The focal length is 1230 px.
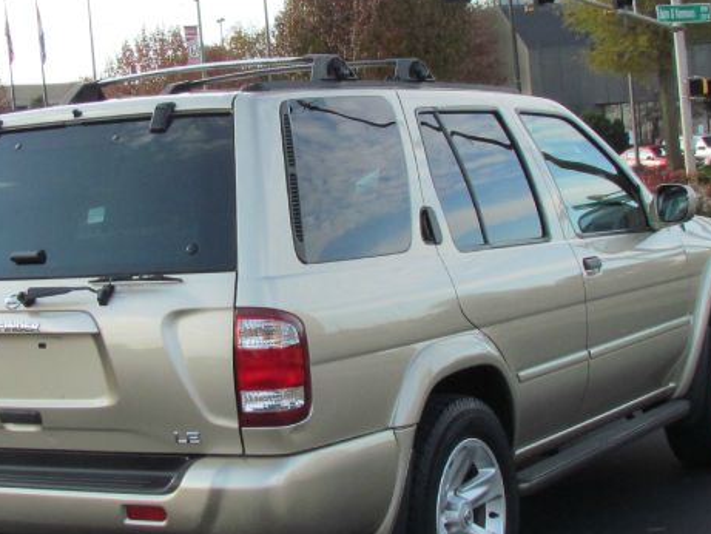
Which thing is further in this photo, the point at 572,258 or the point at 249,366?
the point at 572,258

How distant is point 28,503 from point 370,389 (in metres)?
1.12

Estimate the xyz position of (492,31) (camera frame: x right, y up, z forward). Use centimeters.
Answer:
(694, 1190, 6280)

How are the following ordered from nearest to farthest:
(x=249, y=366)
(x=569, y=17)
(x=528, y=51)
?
(x=249, y=366)
(x=569, y=17)
(x=528, y=51)

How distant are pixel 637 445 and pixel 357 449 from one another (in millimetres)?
4032

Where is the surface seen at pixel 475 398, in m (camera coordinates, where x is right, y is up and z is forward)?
(0.44, -0.48, 4.50)

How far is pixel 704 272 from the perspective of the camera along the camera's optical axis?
6293mm

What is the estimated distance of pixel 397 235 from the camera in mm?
4278

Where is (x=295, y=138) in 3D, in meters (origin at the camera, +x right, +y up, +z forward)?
(-0.20, 0.42, 4.05)

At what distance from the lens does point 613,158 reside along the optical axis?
19.6 ft

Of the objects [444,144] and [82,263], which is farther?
[444,144]

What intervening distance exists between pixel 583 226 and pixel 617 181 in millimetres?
590

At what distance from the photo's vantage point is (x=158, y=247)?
151 inches

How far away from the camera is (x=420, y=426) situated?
418cm

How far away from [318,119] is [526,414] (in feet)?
4.80

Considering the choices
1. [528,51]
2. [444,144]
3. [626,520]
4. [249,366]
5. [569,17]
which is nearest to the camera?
[249,366]

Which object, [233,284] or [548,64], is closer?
[233,284]

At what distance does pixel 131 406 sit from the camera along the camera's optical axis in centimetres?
373

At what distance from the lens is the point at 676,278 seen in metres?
6.00

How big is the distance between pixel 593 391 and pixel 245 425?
215cm

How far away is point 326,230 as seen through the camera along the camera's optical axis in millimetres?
3984

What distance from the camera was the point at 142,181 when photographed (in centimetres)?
397

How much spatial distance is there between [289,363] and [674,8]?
961 inches
